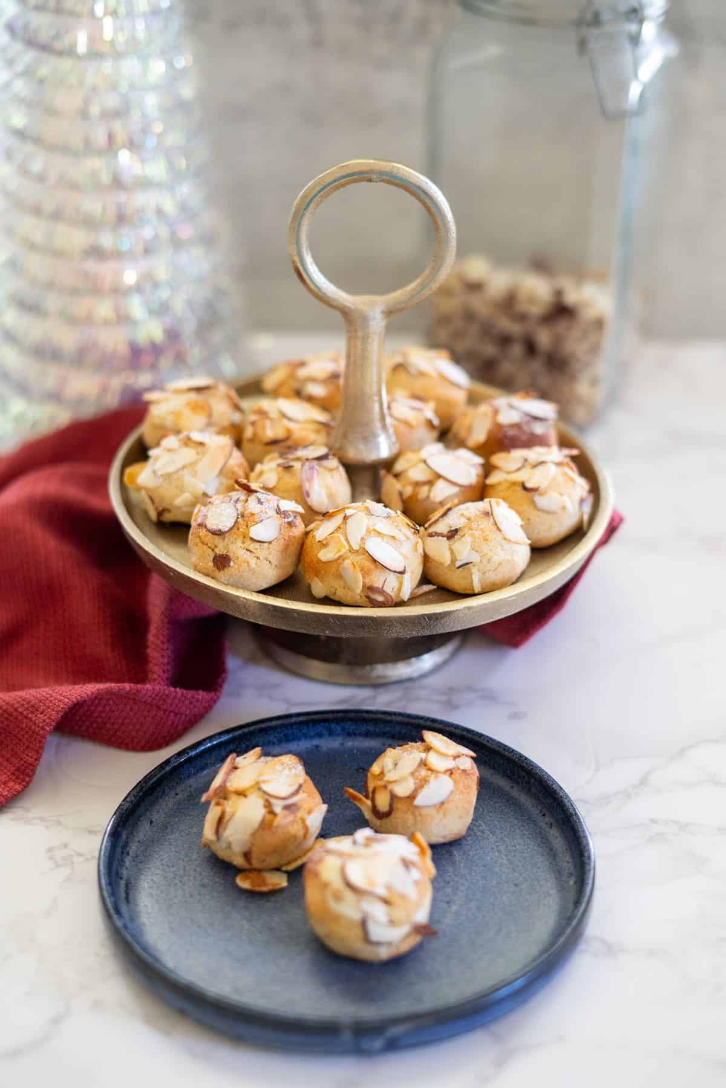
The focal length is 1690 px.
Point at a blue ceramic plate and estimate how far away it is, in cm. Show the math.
Position in the image: (273, 937)
Edge pixels: (103, 902), (591, 893)
Span in the image = √((591 - 103)² + (902 - 893)²) = 488 px
True span ≈ 17.3 cm
Distance = focal length · true span / span in the image = 1690 · 17.3 / 488 = 59.9 cm
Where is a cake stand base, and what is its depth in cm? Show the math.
Position in the image: (356, 655)
Edge pixels: (262, 648), (448, 659)
Span in the image = √((448 - 262)² + (659 - 648)²) = 186 px
True span ≈ 8.0 cm
Distance = focal length · true span / span in the image = 1690 · 8.0 / 186 = 72.7 cm
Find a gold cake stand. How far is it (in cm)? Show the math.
Position in the image: (362, 451)
Edge pixels: (348, 682), (379, 160)
Span in the image = √((379 - 348)² + (682 - 160)²) = 523 px
True span ≈ 21.3 cm
Distance = focal length · true span / span in the image = 1690 · 21.3 / 523 = 68.8 cm
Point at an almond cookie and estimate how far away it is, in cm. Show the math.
Position in the image: (262, 816)
Edge pixels: (261, 749), (264, 890)
Span in the image = √((264 - 261)² + (890 - 749)²) = 141 px
True span ≈ 5.1 cm
Distance = focal length · true span / span in the image = 1690 · 5.1 / 141 = 61.1 cm
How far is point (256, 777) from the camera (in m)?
0.611
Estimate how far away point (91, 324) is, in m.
0.867
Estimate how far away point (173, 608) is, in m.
0.715
